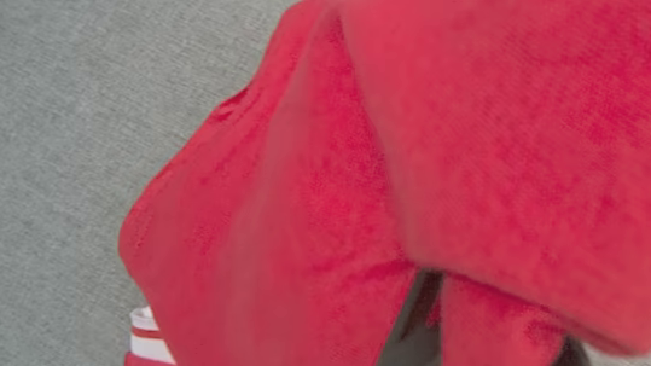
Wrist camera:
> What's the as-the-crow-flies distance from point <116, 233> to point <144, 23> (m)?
0.097 metres.
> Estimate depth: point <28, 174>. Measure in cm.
28.4 centimetres.
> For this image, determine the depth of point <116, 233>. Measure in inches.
10.4 inches.
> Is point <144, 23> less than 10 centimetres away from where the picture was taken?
No.
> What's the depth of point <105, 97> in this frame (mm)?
285 millimetres.
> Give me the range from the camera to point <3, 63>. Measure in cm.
30.5 centimetres.
